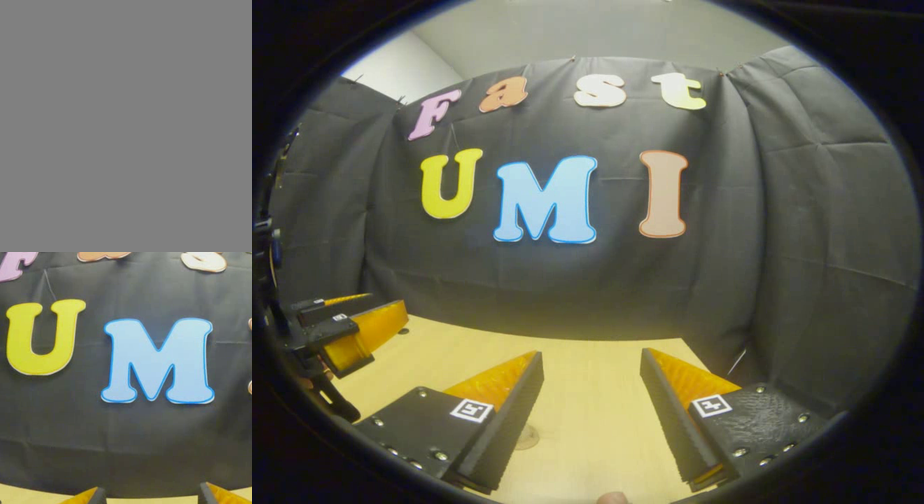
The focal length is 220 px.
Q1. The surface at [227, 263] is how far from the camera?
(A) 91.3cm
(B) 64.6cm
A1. B

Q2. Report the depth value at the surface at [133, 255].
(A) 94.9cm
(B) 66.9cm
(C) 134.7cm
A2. B

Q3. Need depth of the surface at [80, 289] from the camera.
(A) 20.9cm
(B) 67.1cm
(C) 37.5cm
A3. B

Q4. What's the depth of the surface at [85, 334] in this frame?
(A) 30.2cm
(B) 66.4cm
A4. B

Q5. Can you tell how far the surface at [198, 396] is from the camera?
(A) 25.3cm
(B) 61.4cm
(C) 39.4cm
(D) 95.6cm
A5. B

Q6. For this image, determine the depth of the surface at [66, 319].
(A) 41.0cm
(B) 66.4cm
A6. B

